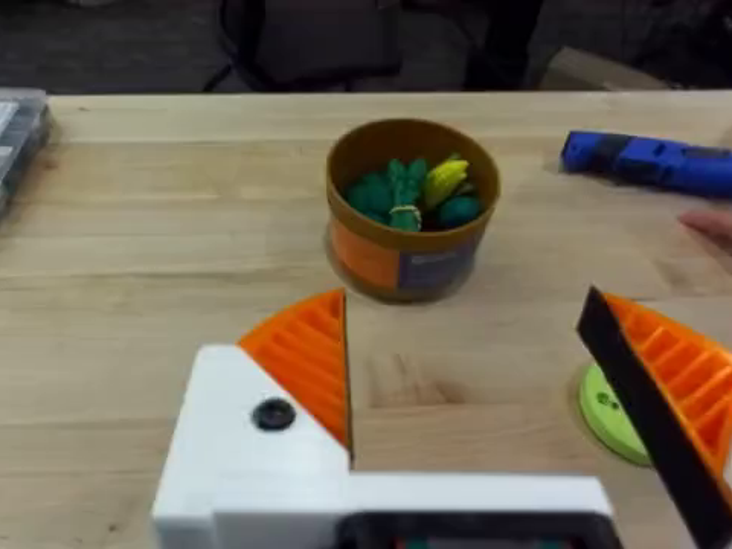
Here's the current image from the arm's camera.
Determine whether point [148, 327] is positioned at a distance of less than 30 centimeters from the camera. (Y/N)
N
At what distance from the camera does point [139, 34] appear? Reply in plain English.
By my estimate, point [139, 34] is 208.4 centimeters from the camera.
Using depth, how far is point [606, 249] from point [439, 307]? Reply in plain English.
In the real scene, point [606, 249] and point [439, 307] are separated by 16.7 centimeters, point to point.
Does the gap between the lens and point [641, 113] exceed 30 centimeters? (Y/N)
Y
Can you tell how far point [712, 238] is from the camera? Reply in plain English.
From where the picture was taken, point [712, 238] is about 54.3 centimeters away.
Distance of point [606, 249] from the lens? Reply in plain English.
By my estimate, point [606, 249] is 53.5 centimeters from the camera.
